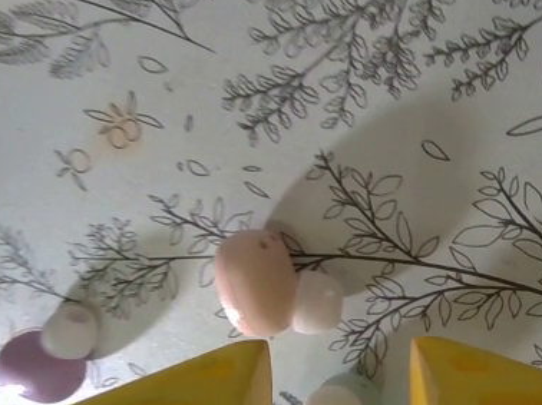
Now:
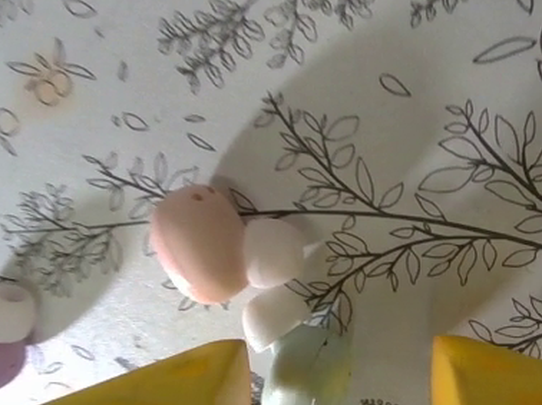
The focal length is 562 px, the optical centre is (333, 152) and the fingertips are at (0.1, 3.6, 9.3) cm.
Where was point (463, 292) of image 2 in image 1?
[490, 336]
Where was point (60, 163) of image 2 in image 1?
[127, 200]
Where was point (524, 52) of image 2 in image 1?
out of view
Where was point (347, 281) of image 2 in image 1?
[384, 320]
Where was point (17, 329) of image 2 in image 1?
[81, 347]
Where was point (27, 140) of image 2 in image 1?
[98, 178]
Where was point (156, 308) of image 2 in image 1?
[207, 334]
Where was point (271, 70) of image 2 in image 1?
[324, 131]
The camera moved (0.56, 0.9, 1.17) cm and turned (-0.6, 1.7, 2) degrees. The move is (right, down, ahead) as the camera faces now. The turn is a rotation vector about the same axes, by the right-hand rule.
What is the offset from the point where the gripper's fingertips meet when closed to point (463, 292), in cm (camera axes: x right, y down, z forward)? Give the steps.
In image 1: (490, 336)
Lens distortion: small
Corrected for the turn = (490, 336) rotated by (0.6, -1.7, -2) degrees = (478, 323)
Parallax in y = 323 - 292 = 31 px
Pixels from centre = 323 - 152 = 171 px
Depth = (focal length * move down - pixels from centre * move ahead) / parallax = (562 * 0.9 - 171 * 1.17) / 31 = (505.8 - 200.07) / 31 = 305.73 / 31 = 9.9 cm
Right of the camera = (x - centre x) * depth / focal length = (463 - 333) * 9.9 / 562 = 2.3 cm
Down from the camera = (y - centre y) * depth / focal length = (292 - 152) * 9.9 / 562 = 2.5 cm
From the fingertips = (right, down, depth) - fingertips = (2.3, 2.5, 9.9) - (0.1, 3.6, 9.3) = (2.2, -1.1, 0.6) cm
Would closing now pinch that exact spot? maybe
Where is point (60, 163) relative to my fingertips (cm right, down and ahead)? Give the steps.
In image 1: (127, 200)
Lens distortion: small
Corrected for the turn = (127, 200) rotated by (0.6, -1.7, -2) degrees = (110, 202)
Parallax in x = 110 - 60 = 50 px
Pixels from centre = 110 - 333 = -223 px
Depth = (focal length * move right - pixels from centre * move ahead) / parallax = (562 * 0.56 - (-223) * 1.17) / 50 = (314.72 - (-260.91)) / 50 = 575.63 / 50 = 11.5 cm
Right of the camera = (x - centre x) * depth / focal length = (60 - 333) * 11.5 / 562 = -5.6 cm
Down from the camera = (y - centre y) * depth / focal length = (163 - 152) * 11.5 / 562 = 0.2 cm
From the fingertips = (right, down, depth) - fingertips = (-5.6, 0.2, 11.5) - (0.1, 3.6, 9.3) = (-5.7, -3.4, 2.2) cm
Would closing now pinch that exact spot? no
